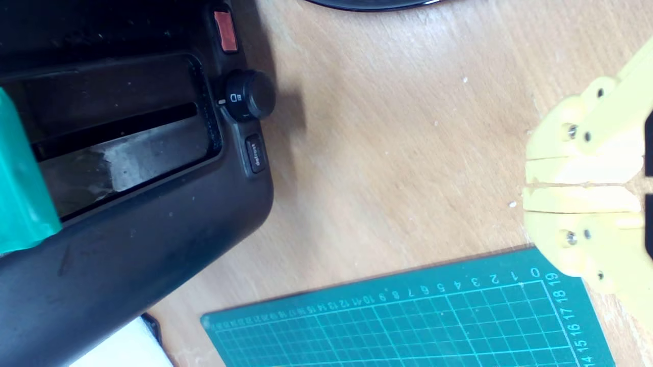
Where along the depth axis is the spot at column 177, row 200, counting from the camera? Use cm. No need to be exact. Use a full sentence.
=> The spot at column 177, row 200 has a depth from the camera of 24 centimetres.
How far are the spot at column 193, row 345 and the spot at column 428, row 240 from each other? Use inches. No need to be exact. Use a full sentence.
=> distance from the spot at column 193, row 345 to the spot at column 428, row 240 is roughly 16 inches
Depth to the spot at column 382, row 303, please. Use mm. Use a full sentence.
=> The depth of the spot at column 382, row 303 is 350 millimetres.
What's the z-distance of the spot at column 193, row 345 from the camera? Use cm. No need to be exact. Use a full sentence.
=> In this image, the depth of the spot at column 193, row 345 is roughly 55 centimetres.
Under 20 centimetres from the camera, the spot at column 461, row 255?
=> no
